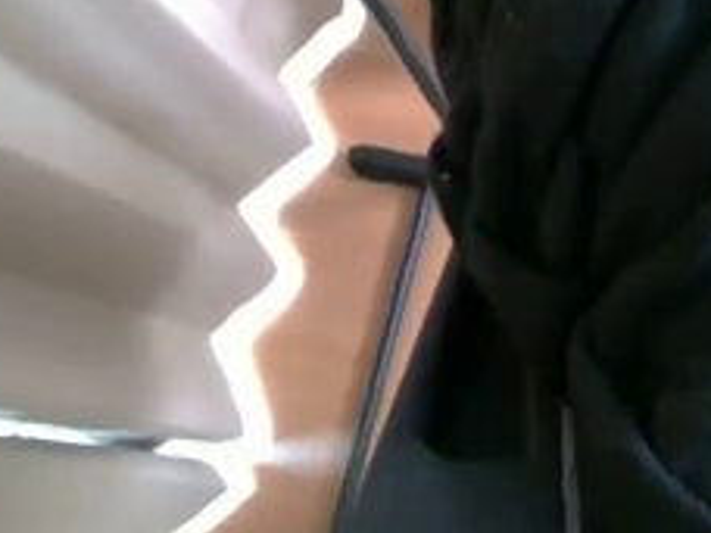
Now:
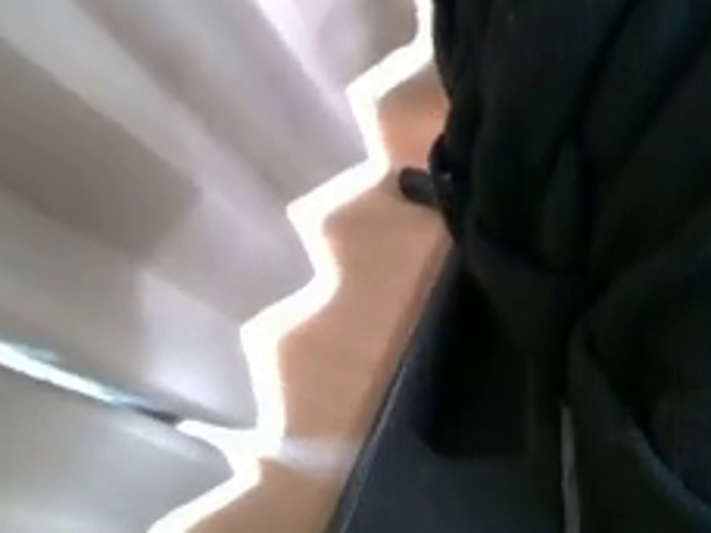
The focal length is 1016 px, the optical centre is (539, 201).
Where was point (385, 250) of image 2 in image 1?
[346, 233]
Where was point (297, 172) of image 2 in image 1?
[241, 169]
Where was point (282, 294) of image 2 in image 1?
[247, 296]
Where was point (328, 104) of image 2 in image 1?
[260, 92]
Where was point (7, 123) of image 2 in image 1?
out of view
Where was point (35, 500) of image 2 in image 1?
out of view
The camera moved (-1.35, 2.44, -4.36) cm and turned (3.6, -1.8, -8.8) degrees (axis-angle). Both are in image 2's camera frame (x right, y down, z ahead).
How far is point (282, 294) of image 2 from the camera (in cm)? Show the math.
Match in image 1: (247, 296)
Lens distortion: small
Without the rotation = (247, 296) rotated by (-3.6, 1.8, 8.8) degrees = (263, 316)
Shift in y = 316 − 294 = 22 px
Pixels from centre = 316 − 201 = 115 px
Depth = (focal length × move down − pixels from centre × move ahead) ÷ shift = (1016 × 2.44 − 115 × (-4.36)) ÷ 22 = (2479.04 − (-501.4)) ÷ 22 = 2980.44 ÷ 22 = 135.5 cm
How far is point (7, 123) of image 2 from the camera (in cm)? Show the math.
Match in image 1: out of view, so can't triangulate
Depth ≈ 81.7 cm
